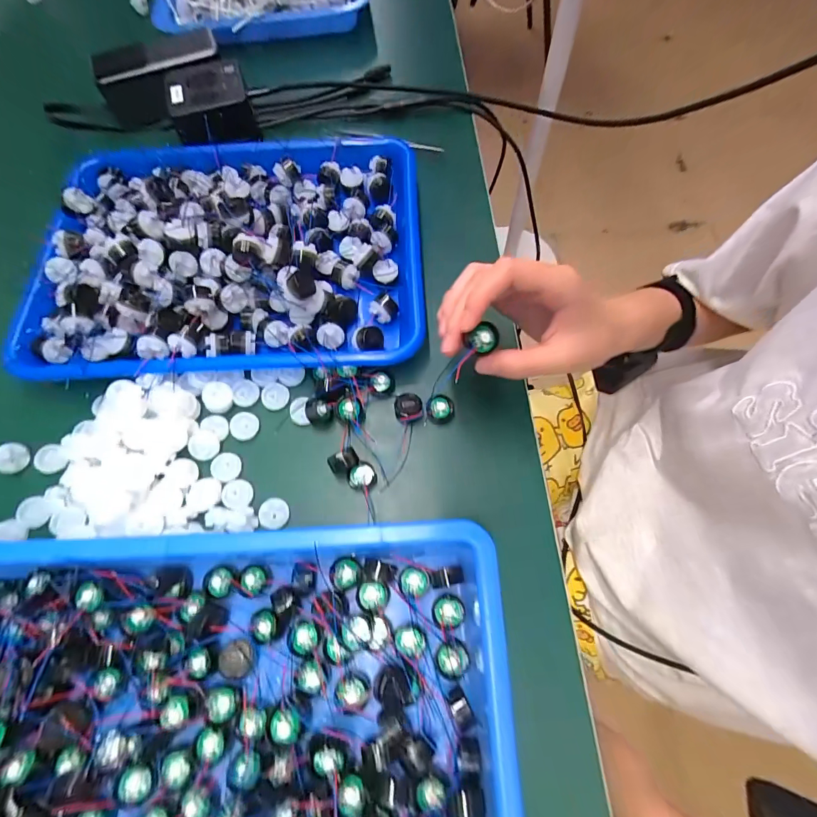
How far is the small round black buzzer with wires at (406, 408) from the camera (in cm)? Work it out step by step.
Opposite edges: (407, 392), (407, 424)
True span ~ 2.4 cm
Span in the image = 424 - 392 = 32 px
Focal length ~ 410 px
Depth = focal length * true span / span in the image = 410 * 2.4 / 32 = 30.8 cm
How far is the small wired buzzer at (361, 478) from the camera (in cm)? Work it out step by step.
Opposite edges: (362, 461), (362, 491)
True span ~ 2.2 cm
Span in the image = 491 - 461 = 30 px
Depth = focal length * true span / span in the image = 410 * 2.2 / 30 = 30.1 cm
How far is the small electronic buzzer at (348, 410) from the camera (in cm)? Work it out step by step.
Opposite edges: (352, 395), (352, 425)
True span ~ 2.3 cm
Span in the image = 425 - 395 = 30 px
Depth = focal length * true span / span in the image = 410 * 2.3 / 30 = 31.4 cm
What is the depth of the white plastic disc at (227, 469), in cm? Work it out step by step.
Opposite edges: (209, 467), (242, 467)
True span ~ 2.4 cm
Span in the image = 242 - 209 = 33 px
Depth = focal length * true span / span in the image = 410 * 2.4 / 33 = 29.8 cm
